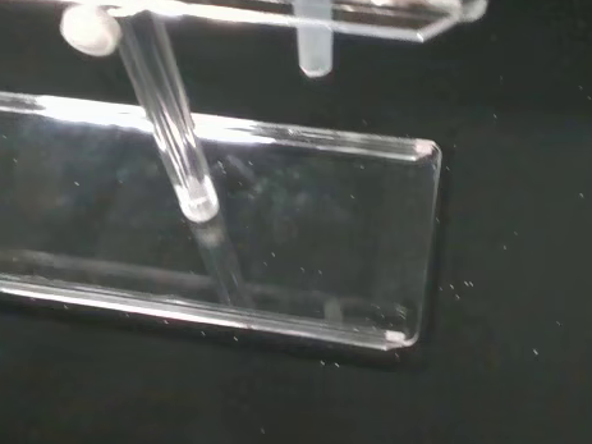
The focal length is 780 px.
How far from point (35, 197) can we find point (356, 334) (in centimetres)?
15.6

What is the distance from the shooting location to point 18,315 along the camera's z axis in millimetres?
324

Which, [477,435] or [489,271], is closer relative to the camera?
[477,435]

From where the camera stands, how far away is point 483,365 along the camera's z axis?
297mm

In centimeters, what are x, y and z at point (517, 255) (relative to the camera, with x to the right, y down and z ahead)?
(9.0, 1.3, 31.8)

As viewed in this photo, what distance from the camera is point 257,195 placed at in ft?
1.115

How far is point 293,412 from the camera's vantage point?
0.294 m

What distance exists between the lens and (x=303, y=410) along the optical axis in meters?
0.295

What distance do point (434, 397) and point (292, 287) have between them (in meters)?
0.070

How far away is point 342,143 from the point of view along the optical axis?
0.349 meters

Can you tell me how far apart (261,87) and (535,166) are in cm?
13.1

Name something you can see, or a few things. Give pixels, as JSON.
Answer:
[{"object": "clear base plate", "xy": [312, 225]}]

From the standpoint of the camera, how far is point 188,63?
1.257 feet

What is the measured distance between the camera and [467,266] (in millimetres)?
317

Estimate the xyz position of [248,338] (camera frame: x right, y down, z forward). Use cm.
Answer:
(-1.9, 4.6, 31.0)

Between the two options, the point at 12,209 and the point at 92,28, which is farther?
the point at 12,209

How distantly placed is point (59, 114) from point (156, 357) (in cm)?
13.5

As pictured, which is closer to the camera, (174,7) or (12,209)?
(174,7)
